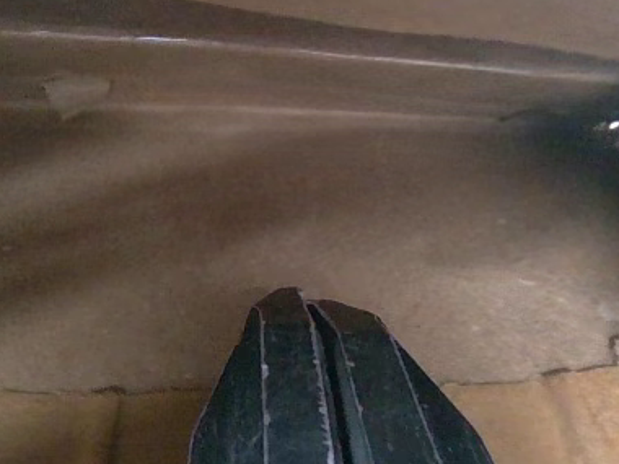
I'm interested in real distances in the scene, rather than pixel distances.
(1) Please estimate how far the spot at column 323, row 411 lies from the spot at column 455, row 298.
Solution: about 2.2 inches
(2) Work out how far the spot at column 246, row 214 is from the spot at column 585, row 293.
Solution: about 2.7 inches
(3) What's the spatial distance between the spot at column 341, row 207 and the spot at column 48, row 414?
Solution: about 2.5 inches
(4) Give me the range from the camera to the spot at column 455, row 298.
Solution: about 4.6 inches
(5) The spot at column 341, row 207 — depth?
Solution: about 4.9 inches
